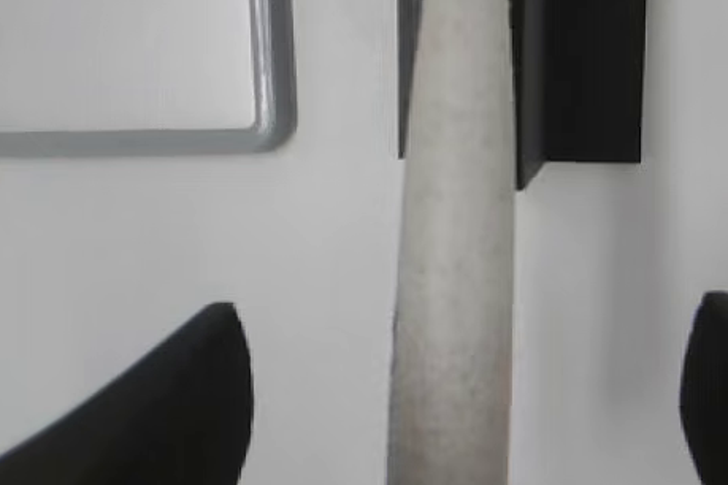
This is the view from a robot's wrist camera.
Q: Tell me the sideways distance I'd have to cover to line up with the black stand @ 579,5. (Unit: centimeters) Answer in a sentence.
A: The horizontal offset in the image from the tool tip to the black stand @ 579,5 is 3.6 centimeters to the right.
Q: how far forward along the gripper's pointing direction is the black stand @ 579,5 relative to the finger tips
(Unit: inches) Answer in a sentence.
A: In the gripper's forward direction, the gap from the tips to the black stand @ 579,5 measures 5.5 inches.
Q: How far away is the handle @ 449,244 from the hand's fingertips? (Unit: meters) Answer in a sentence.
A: The handle @ 449,244 is located 0.022 meters from the end effector's fingertips.
